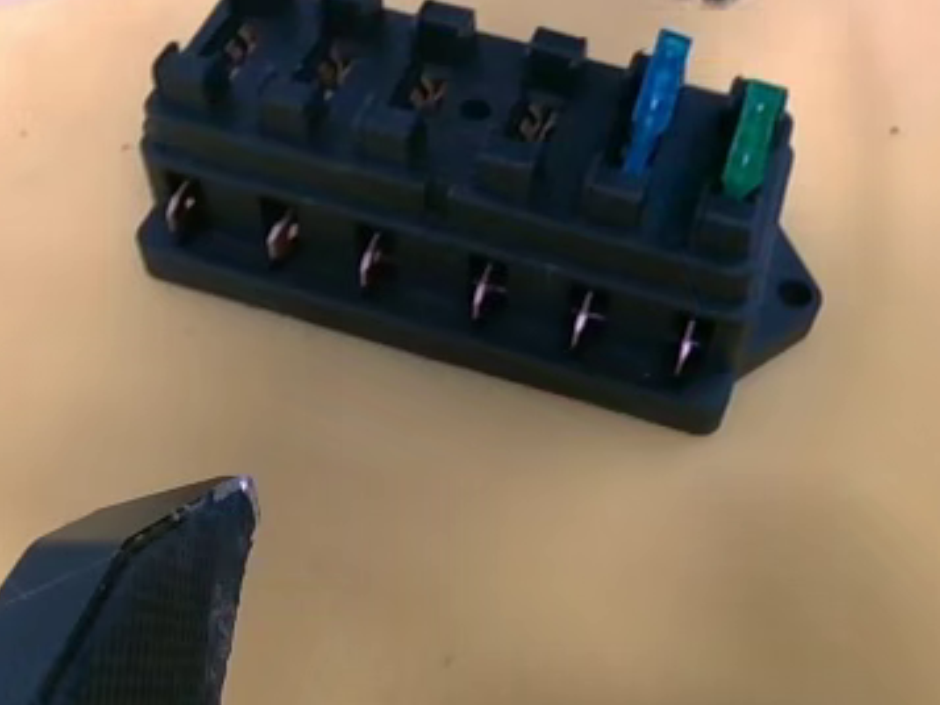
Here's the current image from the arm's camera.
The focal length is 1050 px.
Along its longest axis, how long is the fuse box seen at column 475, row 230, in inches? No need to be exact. 4 inches
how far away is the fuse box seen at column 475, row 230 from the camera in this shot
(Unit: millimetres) 149 millimetres
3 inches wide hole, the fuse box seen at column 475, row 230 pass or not yes
